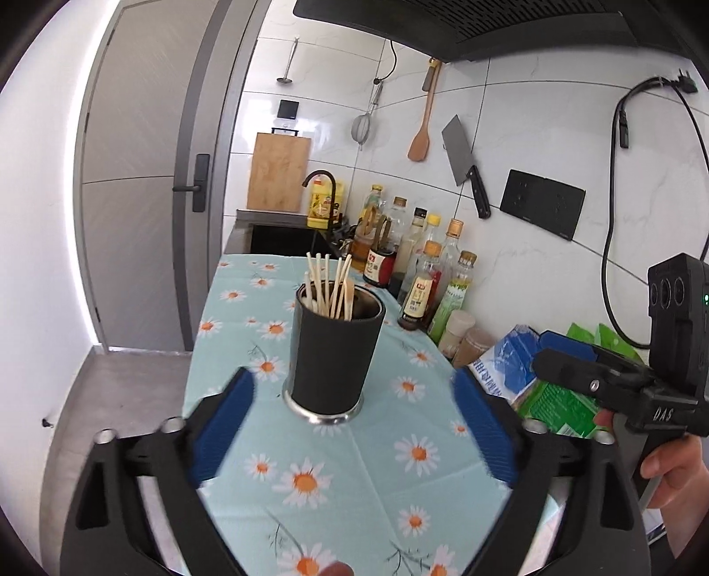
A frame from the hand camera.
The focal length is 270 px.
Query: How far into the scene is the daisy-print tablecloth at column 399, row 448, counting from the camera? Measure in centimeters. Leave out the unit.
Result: 32.2
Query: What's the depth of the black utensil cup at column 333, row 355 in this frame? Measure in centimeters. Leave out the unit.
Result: 29.2
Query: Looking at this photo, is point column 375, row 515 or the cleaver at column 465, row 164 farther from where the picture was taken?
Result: cleaver at column 465, row 164
